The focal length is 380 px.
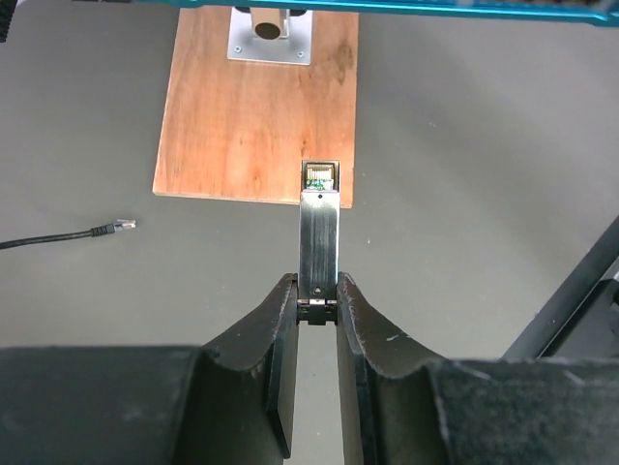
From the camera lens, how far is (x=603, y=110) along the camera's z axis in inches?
19.16

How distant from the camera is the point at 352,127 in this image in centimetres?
44.8

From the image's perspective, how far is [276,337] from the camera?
3.34 inches

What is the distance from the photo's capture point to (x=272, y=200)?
0.42m

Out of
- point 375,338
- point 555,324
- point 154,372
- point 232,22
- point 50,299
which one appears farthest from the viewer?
point 232,22

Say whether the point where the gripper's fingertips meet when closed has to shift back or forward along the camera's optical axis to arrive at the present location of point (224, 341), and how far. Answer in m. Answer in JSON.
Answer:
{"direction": "back", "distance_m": 0.068}

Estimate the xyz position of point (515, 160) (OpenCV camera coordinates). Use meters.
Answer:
(0.248, -0.090, 0.465)

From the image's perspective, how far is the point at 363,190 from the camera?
443 millimetres

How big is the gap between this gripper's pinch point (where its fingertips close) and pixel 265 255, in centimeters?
27.6

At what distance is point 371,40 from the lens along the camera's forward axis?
482mm

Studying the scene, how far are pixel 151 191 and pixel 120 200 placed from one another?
3.5 cm

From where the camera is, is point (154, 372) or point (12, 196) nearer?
point (154, 372)

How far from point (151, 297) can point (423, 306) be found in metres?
0.30

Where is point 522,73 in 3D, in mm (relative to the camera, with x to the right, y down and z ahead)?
(273, -209, 489)

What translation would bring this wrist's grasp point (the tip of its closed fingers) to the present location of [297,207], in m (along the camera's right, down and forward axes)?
(-0.020, -0.048, 0.282)

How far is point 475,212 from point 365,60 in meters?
0.23

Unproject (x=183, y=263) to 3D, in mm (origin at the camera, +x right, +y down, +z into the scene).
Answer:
(-143, 33, 412)

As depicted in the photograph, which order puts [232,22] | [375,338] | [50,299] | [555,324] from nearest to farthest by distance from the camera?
[375,338] < [50,299] < [555,324] < [232,22]

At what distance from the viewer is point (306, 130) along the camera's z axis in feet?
1.45

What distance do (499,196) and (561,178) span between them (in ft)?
0.28

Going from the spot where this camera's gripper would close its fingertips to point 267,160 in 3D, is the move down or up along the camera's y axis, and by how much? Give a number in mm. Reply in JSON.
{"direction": "up", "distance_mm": 102}

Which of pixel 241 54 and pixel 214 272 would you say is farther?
pixel 241 54

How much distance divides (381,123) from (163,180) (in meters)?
0.26

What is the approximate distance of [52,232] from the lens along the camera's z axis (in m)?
0.41

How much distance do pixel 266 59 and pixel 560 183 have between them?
0.39 metres

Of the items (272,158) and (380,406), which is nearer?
(380,406)

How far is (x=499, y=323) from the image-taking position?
425 millimetres
